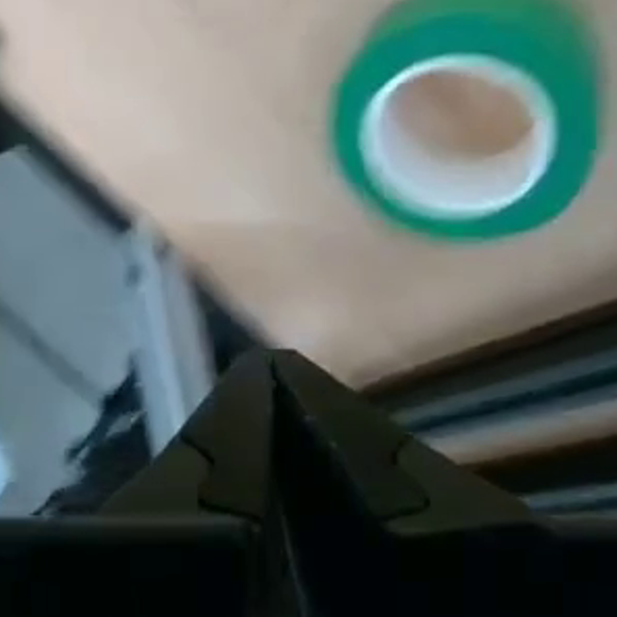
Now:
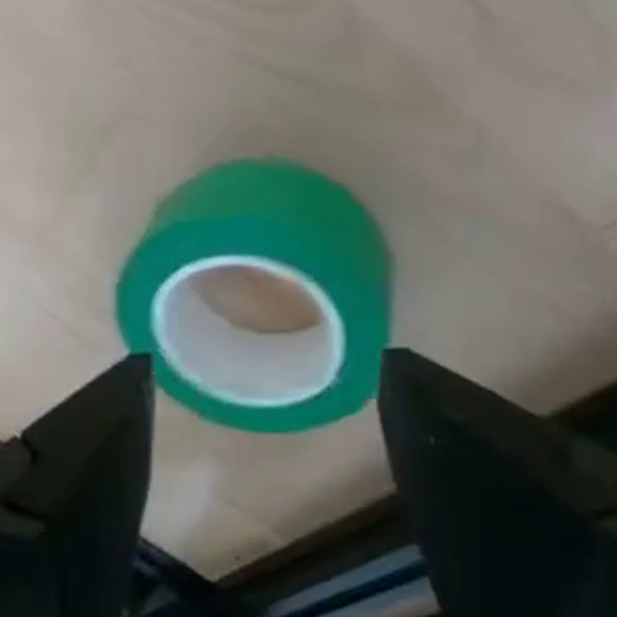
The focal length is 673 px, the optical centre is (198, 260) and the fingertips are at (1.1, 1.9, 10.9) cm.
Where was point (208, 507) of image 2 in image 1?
[343, 325]
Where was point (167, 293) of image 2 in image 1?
[381, 97]
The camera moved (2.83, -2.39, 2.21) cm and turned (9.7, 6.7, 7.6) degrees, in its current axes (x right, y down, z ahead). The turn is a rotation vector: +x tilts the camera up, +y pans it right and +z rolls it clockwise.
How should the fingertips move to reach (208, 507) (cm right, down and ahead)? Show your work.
Match in image 1: (343, 325)
Lens distortion: small
With the camera's turn undone = (343, 325) rotated by (-9.7, -6.7, -7.6) degrees = (280, 425)
Parallax in y = 425 - 507 = -82 px
Pixels from centre = 425 - 260 = 165 px
Depth = (focal length · move down - pixels from centre · move ahead) / parallax = (673 · (-2.39) - 165 · 2.21) / (-82) = (-1608.47 - 364.65) / (-82) = -1973.12 / (-82) = 24.1 cm
Right of the camera = (x - centre x) · depth / focal length = (208 - 198) · 24.1 / 673 = 0.4 cm
Down from the camera = (y - centre y) · depth / focal length = (507 - 260) · 24.1 / 673 = 8.8 cm
From the fingertips = (right, down, depth) - fingertips = (0.4, 8.8, 24.1) - (1.1, 1.9, 10.9) = (-0.7, 6.9, 13.2) cm
Between the fingers? no
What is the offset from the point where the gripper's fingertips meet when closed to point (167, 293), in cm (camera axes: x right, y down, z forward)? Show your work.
Match in image 1: (381, 97)
Lens distortion: small
With the camera's turn undone = (381, 97) rotated by (-9.7, -6.7, -7.6) degrees = (280, 200)
Parallax in x = 280 - 167 = 113 px
Pixels from centre = 280 - 198 = 82 px
Depth = (focal length · move right - pixels from centre · move ahead) / parallax = (673 · 2.83 - 82 · 2.21) / 113 = (1904.59 - 181.22) / 113 = 1723.37 / 113 = 15.3 cm
Right of the camera = (x - centre x) · depth / focal length = (167 - 198) · 15.3 / 673 = -0.7 cm
Down from the camera = (y - centre y) · depth / focal length = (293 - 260) · 15.3 / 673 = 0.8 cm
From the fingertips = (right, down, depth) - fingertips = (-0.7, 0.8, 15.3) - (1.1, 1.9, 10.9) = (-1.8, -1.1, 4.4) cm
Between the fingers? no
